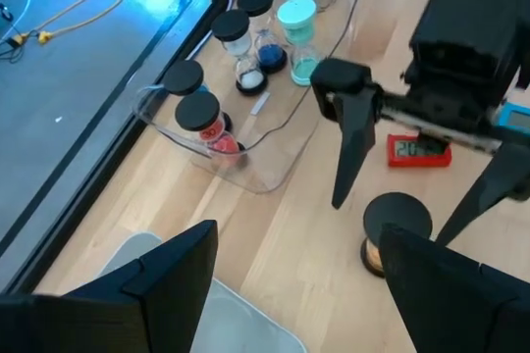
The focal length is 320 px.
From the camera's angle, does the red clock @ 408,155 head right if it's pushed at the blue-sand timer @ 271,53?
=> No
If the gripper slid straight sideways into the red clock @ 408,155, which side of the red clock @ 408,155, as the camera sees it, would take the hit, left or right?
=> Left
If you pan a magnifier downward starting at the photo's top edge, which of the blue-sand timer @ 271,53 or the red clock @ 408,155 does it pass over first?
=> The blue-sand timer
